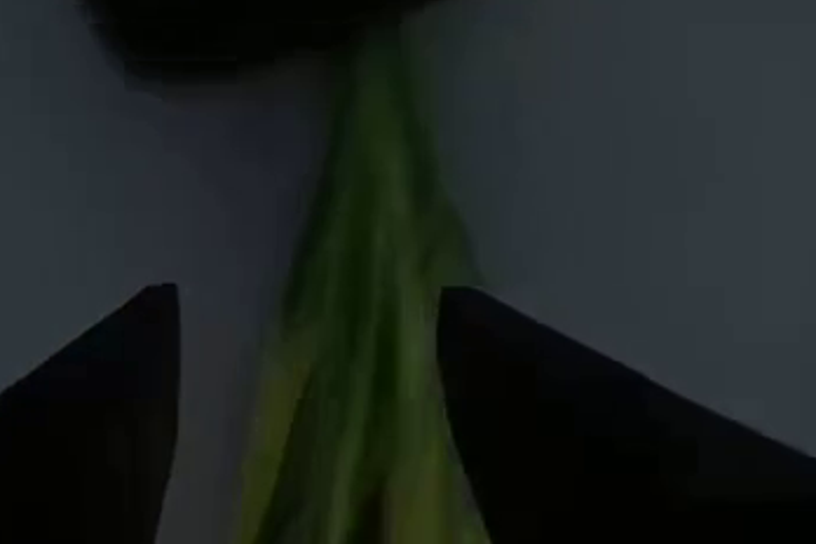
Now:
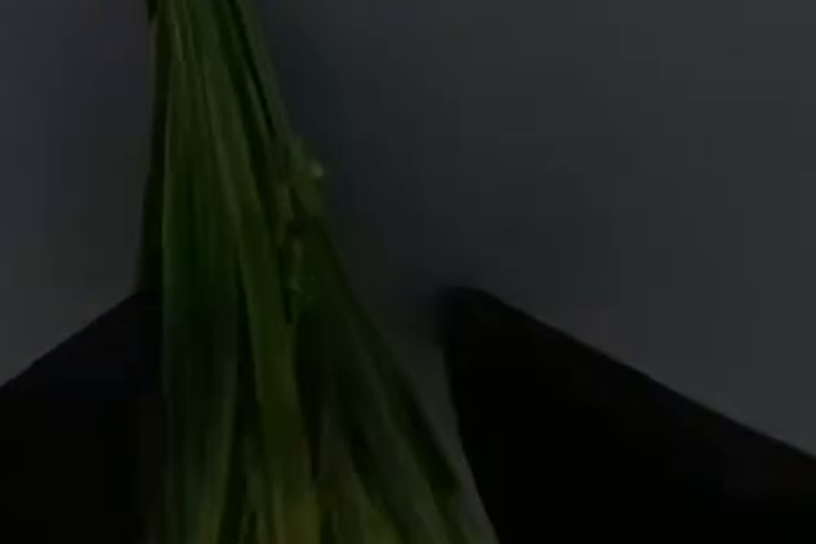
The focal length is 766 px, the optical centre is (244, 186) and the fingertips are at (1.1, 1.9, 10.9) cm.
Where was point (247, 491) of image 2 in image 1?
[371, 461]
